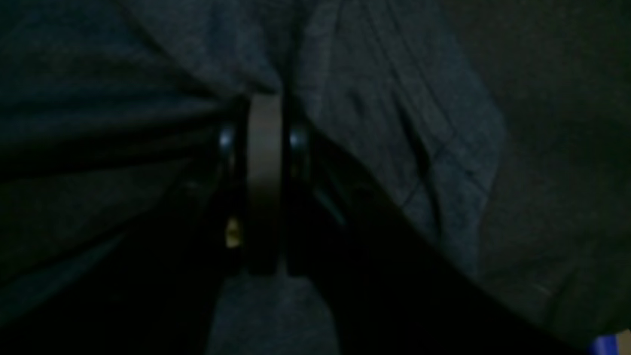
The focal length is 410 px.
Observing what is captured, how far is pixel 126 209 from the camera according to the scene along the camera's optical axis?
12.0 centimetres

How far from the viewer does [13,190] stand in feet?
0.365

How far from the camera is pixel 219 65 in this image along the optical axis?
0.368ft

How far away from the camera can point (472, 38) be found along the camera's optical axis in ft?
0.494

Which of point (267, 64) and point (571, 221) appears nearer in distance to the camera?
point (267, 64)

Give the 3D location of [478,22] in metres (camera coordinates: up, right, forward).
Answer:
(0.055, 0.057, 0.150)

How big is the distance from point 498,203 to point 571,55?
0.061 m

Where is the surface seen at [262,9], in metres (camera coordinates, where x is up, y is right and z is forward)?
(0.049, -0.016, 0.117)

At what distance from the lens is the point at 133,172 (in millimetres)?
119

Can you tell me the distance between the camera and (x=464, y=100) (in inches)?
6.02

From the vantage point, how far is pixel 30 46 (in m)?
0.101

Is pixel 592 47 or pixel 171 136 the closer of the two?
pixel 171 136

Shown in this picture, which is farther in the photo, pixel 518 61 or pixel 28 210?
pixel 518 61

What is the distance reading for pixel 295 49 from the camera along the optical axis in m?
0.119

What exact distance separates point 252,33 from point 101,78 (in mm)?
44

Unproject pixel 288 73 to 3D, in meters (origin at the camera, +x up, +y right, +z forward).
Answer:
(0.031, -0.008, 0.120)

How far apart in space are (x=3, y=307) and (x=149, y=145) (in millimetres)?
67

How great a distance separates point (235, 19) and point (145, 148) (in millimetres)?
45

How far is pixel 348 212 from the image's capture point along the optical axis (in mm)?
77

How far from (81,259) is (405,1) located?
5.23 inches

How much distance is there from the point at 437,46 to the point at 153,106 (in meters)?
0.097
